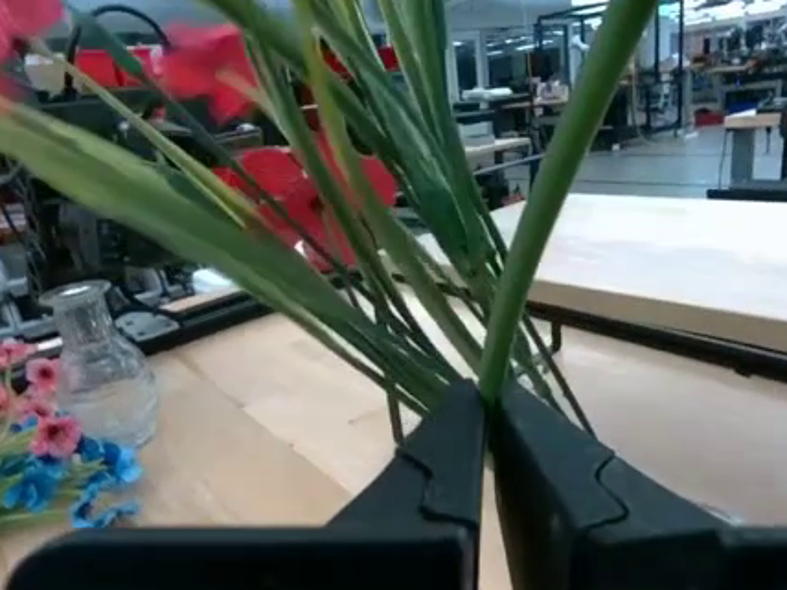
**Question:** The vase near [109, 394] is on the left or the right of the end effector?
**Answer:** left

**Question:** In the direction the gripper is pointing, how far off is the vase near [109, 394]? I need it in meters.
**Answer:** 0.313 m

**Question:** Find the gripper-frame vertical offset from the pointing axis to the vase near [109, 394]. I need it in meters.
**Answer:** down 0.174 m

